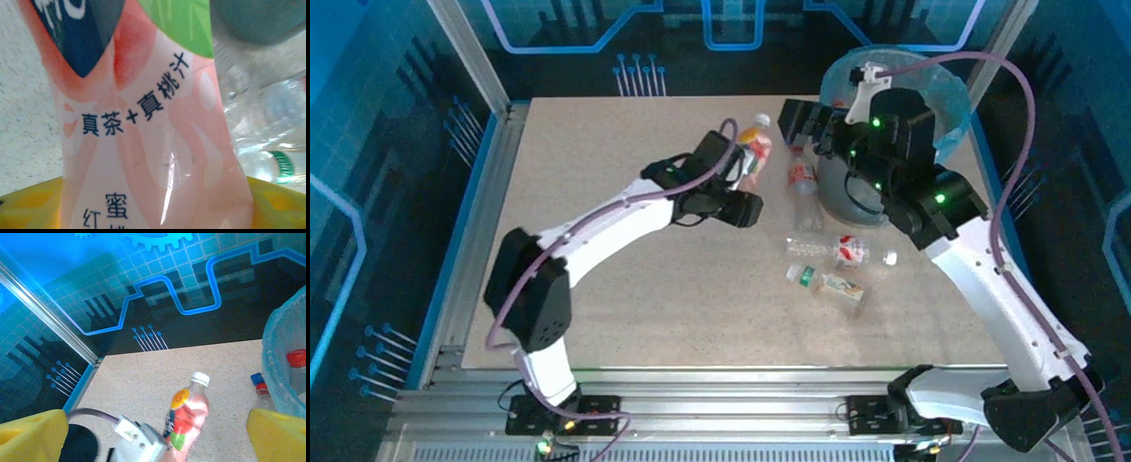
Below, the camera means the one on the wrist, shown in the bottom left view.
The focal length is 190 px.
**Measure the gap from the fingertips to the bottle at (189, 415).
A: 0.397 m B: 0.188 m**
B

